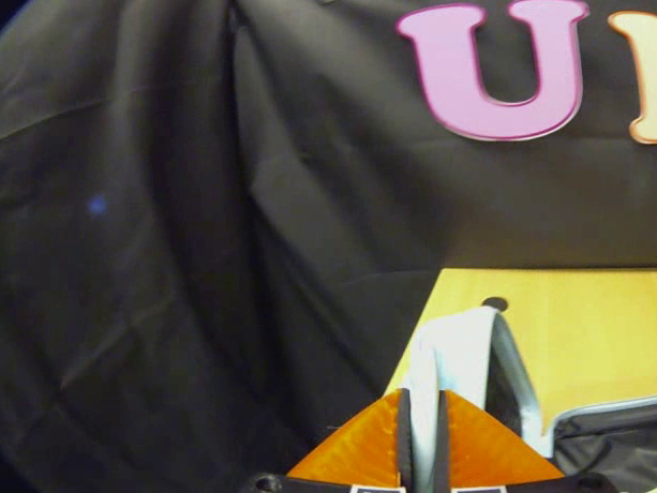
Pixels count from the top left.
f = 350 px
* **camera proximity the point at (262, 221) vs the point at (615, 388):** The point at (615, 388)
* **the point at (544, 189) distance to camera:** 53.6 cm
* **relative depth the point at (373, 358) wrt the point at (476, 59):** 49.9 cm
* **range to the point at (154, 236):** 55.0 cm
* **the point at (168, 327) observed depth:** 54.8 cm
* **measured distance the point at (262, 221) to the point at (373, 358):** 55.4 cm
